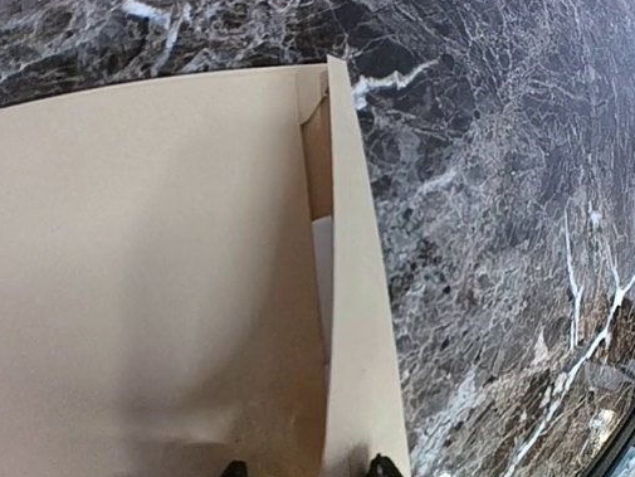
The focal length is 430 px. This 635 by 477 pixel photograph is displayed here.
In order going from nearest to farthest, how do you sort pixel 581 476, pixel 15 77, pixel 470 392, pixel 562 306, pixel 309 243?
pixel 15 77 < pixel 309 243 < pixel 470 392 < pixel 562 306 < pixel 581 476

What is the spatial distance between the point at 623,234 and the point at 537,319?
0.385ft

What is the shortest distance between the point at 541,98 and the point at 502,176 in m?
0.050

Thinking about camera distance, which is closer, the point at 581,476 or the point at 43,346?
the point at 43,346

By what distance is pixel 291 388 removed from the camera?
0.097m

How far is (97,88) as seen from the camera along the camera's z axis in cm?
7.5

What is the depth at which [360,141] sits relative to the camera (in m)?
0.107

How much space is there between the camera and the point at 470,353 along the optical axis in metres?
0.137

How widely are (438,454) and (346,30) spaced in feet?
0.447

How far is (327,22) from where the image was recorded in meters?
0.103

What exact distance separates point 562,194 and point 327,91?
12.7cm

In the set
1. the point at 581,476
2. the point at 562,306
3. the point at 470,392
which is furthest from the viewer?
the point at 581,476

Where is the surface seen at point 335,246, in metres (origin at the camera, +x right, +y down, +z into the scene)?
(0.004, 0.002, 0.103)

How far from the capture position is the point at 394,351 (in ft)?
0.381

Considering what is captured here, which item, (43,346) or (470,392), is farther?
(470,392)

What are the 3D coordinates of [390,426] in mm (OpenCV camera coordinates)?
(21, 54, 116)

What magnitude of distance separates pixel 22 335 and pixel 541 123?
0.187 meters

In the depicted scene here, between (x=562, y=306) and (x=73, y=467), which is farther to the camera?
(x=562, y=306)

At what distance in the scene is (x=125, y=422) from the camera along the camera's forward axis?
78mm

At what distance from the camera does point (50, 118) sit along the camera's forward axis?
7.0cm

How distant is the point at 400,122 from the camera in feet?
0.382

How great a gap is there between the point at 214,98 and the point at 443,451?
131 mm

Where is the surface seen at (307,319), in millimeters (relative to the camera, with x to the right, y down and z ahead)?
(-2, 19, 99)
